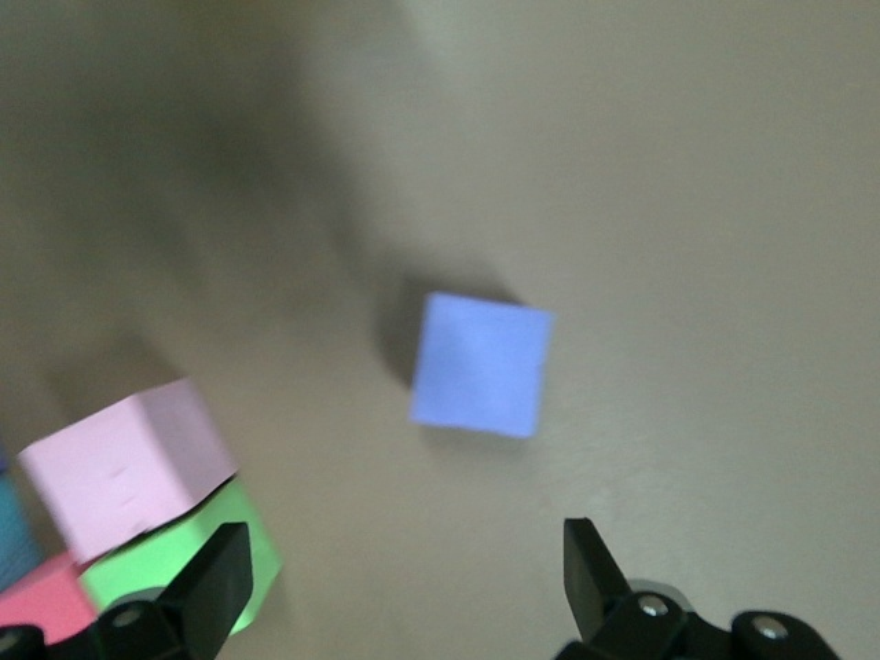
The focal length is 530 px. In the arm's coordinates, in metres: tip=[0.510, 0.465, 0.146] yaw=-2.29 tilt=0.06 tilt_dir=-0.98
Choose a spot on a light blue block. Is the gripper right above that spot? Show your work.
Light blue block: at (477, 381)
Going straight down, the gripper lands at: (418, 419)
Offset right in the image ≈ 0.029 m
Offset up in the image ≈ 0.031 m
Image right, in the arm's axes = (cos(yaw), sin(yaw)) = (cos(-2.29), sin(-2.29)) = (-0.659, -0.752)
Image up, in the arm's axes = (-sin(yaw), cos(yaw)) = (0.752, -0.659)
Move = offset right × image right + offset up × image up = 0.029 × (-0.659, -0.752) + 0.031 × (0.752, -0.659) = (0.004, -0.042) m
New position = tip + move = (0.510, 0.465) + (0.004, -0.042) = (0.514, 0.423) m
Distance to move = √(0.004² + (-0.042)²) = 0.042 m
Lined up (within 0.02 m)? 0.042 ≥ 0.02, so no
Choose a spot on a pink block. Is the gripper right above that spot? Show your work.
Pink block: at (132, 466)
Going straight down, the gripper lands at: (418, 419)
Offset right in the image ≈ -0.137 m
Offset up in the image ≈ -0.009 m
Image right, in the arm's axes = (cos(yaw), sin(yaw)) = (cos(-2.29), sin(-2.29)) = (-0.659, -0.752)
Image up, in the arm's axes = (-sin(yaw), cos(yaw)) = (0.752, -0.659)
Move = offset right × image right + offset up × image up = -0.137 × (-0.659, -0.752) + (-0.009) × (0.752, -0.659) = (0.084, 0.109) m
New position = tip + move = (0.510, 0.465) + (0.084, 0.109) = (0.594, 0.574) m
Distance to move = √(0.084² + 0.109²) = 0.138 m
Lined up (within 0.02 m)? 0.138 ≥ 0.02, so no
